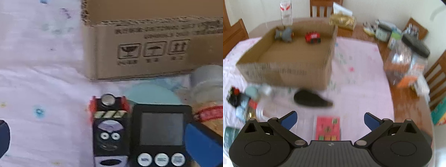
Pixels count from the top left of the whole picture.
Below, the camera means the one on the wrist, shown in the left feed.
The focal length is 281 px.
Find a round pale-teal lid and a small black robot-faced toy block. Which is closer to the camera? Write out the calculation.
Round pale-teal lid: at (150, 98), depth ~ 24.1 cm
Small black robot-faced toy block: at (109, 135), depth ~ 19.1 cm
Comparison: 19.1 < 24.1
Closer to the camera: small black robot-faced toy block
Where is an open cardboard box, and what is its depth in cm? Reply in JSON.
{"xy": [191, 45], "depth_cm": 25.2}
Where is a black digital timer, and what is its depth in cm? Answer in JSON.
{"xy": [160, 145], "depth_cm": 21.3}
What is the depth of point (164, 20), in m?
0.23
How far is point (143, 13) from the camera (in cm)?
32.8
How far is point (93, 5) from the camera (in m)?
0.34
